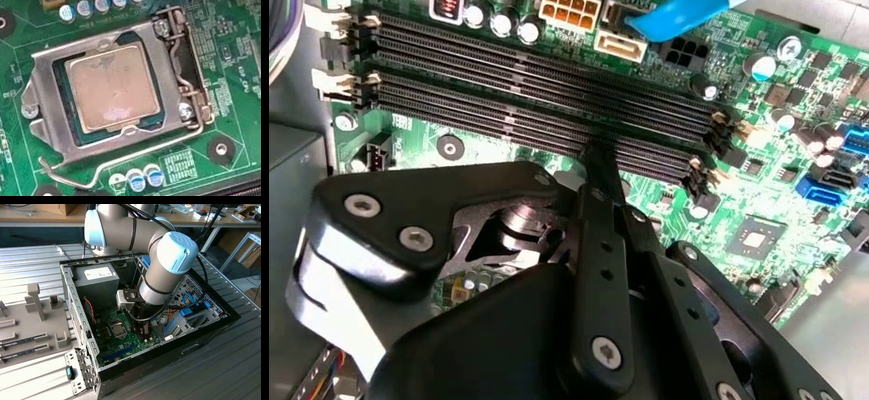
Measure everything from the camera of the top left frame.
For my lab report, what is the width of the small square silver-grey cpu at [110, 91]? [inches] Digits only.
=> 1.3
Say the depth of the small square silver-grey cpu at [110, 91]. [inches] Digits only.
=> 6.3
